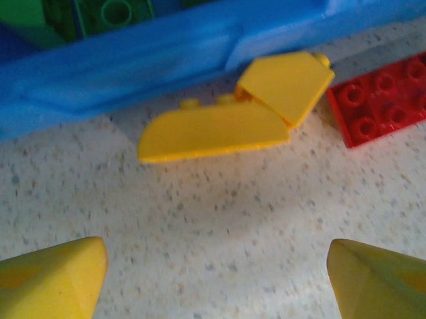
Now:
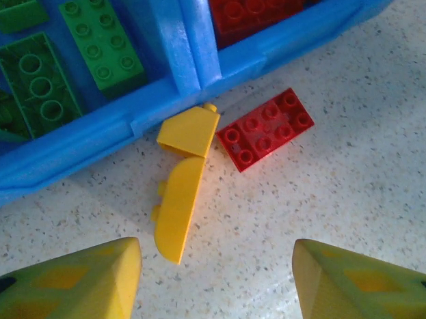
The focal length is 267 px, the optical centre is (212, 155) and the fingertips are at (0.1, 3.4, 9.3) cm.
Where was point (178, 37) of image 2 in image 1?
out of view
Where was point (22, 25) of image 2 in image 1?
out of view
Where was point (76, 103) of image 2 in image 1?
[151, 8]
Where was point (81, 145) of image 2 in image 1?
[159, 59]
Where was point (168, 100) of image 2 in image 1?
[302, 15]
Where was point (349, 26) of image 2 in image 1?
out of view
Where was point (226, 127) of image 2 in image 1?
[347, 81]
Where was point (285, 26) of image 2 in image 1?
out of view
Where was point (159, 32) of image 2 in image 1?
out of view
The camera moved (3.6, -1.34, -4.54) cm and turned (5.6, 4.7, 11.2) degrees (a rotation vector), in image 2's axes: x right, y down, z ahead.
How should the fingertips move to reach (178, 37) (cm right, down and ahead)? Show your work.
In image 1: out of view, so can't triangulate
Estimated depth ≈ 11.3 cm
Right of the camera = (x − centre x) × depth ÷ focal length = (178 − 212) × 11.3 ÷ 267 = -1.4 cm
Down from the camera = (y − centre y) × depth ÷ focal length = (37 − 155) × 11.3 ÷ 267 = -5.0 cm
Offset = (right, down, depth) − fingertips = (-1.4, -5.0, 11.3) − (0.1, 3.4, 9.3) = (-1.5, -8.4, 2.0) cm
If I closed now, would that point be between the fingertips? no
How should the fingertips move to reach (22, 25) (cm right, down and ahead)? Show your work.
In image 1: out of view, so can't triangulate
Estimated depth ≈ 17.7 cm
Right of the camera ≈ -12.8 cm
Down from the camera ≈ -8.7 cm
Offset = (right, down, depth) − fingertips = (-12.8, -8.7, 17.7) − (0.1, 3.4, 9.3) = (-12.9, -12.1, 8.4) cm
If I closed now, would that point be between the fingertips? no
